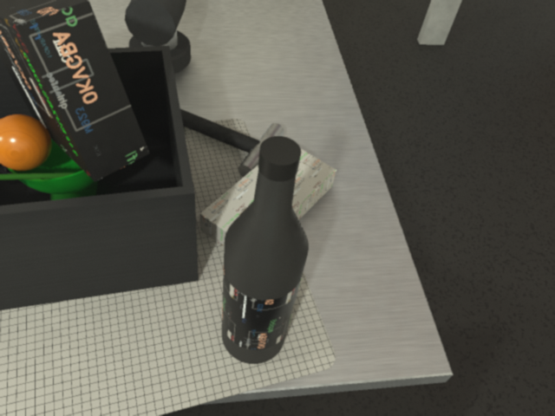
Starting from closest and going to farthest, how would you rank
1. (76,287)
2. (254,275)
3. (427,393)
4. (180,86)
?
(254,275) < (76,287) < (180,86) < (427,393)

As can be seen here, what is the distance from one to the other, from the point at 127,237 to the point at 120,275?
0.07m

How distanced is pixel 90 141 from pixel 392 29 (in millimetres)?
2460

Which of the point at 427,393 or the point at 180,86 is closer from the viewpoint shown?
the point at 180,86

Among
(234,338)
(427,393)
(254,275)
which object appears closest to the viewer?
(254,275)

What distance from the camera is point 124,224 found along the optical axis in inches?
19.61

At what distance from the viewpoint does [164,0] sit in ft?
2.59

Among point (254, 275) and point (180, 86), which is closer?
point (254, 275)

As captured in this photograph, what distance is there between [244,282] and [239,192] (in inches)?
10.19

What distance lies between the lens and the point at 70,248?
50.8 centimetres

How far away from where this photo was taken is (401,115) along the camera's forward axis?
2149mm

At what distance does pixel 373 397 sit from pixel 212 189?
0.91 metres

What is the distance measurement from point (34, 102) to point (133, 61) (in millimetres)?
149

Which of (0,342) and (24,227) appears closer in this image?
(24,227)

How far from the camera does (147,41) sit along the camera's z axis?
2.725 feet

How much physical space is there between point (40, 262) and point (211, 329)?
20.3 centimetres

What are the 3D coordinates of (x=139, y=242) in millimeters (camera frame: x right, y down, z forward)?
(-150, 37, 527)

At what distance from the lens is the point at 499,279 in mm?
1642

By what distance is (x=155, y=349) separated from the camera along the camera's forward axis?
555 mm

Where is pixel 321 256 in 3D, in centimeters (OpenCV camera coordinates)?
(5.9, 6.6, 66.1)

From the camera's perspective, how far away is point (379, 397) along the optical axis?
4.421 feet

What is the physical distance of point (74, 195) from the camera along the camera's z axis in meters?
0.61

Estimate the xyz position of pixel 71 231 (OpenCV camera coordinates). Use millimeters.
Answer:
(-206, 24, 488)
